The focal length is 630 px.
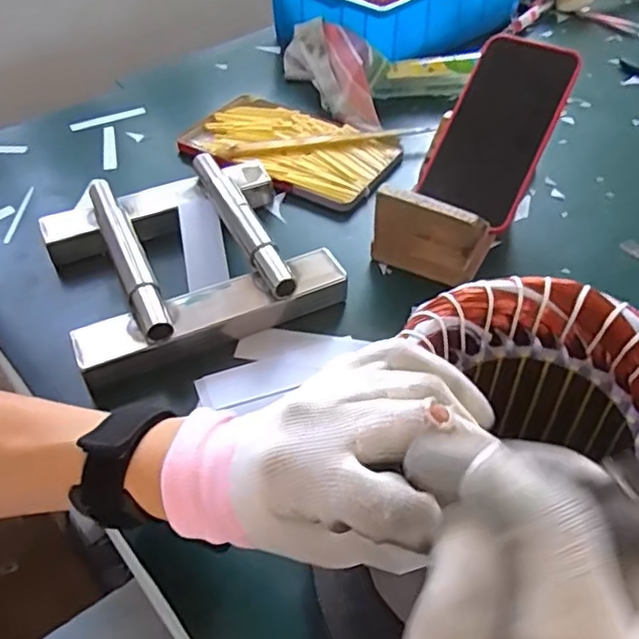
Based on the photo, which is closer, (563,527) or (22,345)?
(563,527)

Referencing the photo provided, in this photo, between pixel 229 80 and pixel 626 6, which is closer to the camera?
pixel 229 80

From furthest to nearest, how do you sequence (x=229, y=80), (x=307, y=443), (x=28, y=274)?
(x=229, y=80)
(x=28, y=274)
(x=307, y=443)

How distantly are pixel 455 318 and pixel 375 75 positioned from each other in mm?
461

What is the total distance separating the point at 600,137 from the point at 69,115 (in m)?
0.548

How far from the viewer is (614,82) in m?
0.728

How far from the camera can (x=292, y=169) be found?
0.585m

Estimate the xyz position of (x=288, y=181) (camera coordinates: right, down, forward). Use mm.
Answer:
(-29, -127, 577)

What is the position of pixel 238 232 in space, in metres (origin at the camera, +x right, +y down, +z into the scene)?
(-0.062, -0.066, 0.479)

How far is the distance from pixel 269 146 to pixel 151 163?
116mm

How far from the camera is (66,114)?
2.171 feet

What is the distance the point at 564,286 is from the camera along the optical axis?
28.8 cm

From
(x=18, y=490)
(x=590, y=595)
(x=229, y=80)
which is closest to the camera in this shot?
(x=590, y=595)

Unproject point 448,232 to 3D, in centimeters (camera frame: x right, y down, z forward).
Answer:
(9.4, -6.4, 46.6)

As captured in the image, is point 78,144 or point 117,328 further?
point 78,144

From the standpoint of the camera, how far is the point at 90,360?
41.0 centimetres

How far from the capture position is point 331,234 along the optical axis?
0.553 metres

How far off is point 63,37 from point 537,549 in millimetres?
1092

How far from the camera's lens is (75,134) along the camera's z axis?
64.8cm

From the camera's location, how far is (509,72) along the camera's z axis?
1.724 ft

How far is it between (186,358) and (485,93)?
1.072ft

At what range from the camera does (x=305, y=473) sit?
0.208 meters
